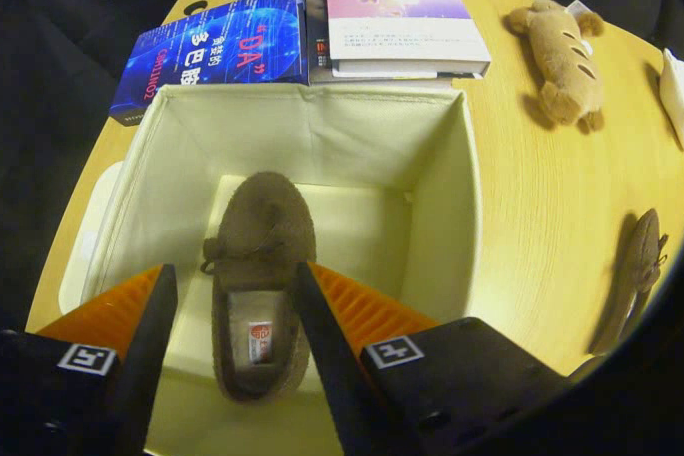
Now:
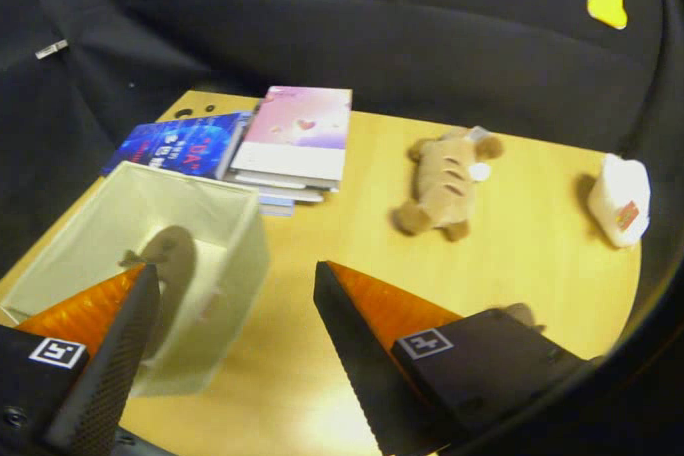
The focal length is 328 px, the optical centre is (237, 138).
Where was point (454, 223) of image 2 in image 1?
[592, 112]
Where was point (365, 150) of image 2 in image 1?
hidden
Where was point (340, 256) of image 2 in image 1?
[492, 161]
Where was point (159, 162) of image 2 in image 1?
[194, 75]
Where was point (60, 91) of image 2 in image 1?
[25, 29]
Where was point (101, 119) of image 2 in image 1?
[85, 48]
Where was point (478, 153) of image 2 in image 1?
[582, 30]
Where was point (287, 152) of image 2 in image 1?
[399, 27]
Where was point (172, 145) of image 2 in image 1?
[206, 46]
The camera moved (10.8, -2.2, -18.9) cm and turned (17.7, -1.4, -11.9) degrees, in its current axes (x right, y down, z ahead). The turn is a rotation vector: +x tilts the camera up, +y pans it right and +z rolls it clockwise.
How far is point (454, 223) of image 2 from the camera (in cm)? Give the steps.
Match in image 1: (592, 112)
Lens distortion: too large to triangulate
Estimated depth ≈ 37.0 cm
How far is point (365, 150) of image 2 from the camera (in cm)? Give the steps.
Match in image 1: hidden, so can't triangulate
Estimated depth ≈ 57.4 cm
